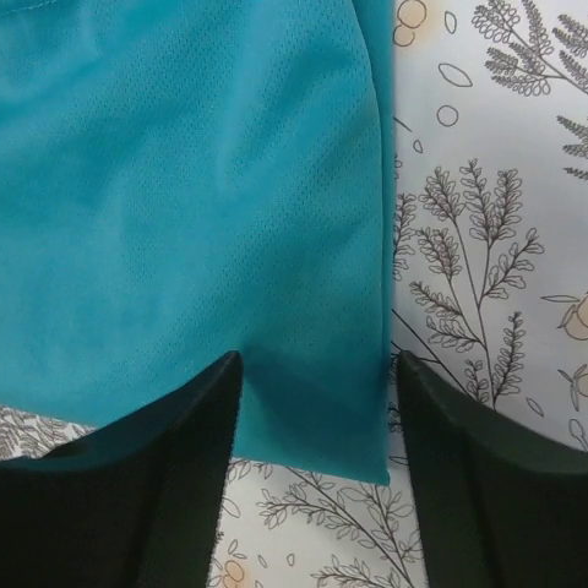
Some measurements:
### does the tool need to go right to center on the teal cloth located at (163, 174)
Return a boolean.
false

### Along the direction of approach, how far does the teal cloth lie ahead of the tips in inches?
approximately 2.2 inches

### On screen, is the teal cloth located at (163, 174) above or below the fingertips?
above

